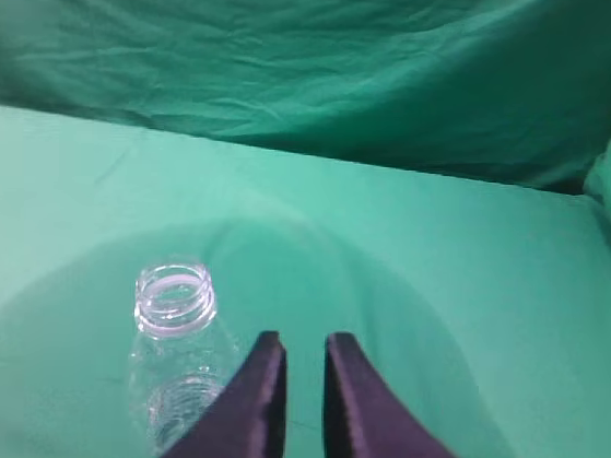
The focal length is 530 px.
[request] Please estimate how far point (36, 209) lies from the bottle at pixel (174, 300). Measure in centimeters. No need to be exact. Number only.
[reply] 38
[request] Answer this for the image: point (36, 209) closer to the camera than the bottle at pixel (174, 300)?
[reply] No.
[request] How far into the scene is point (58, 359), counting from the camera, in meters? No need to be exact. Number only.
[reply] 0.39
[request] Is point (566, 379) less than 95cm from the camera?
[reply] Yes.
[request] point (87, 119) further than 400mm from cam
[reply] Yes.
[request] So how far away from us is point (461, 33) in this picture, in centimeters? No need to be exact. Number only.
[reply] 55
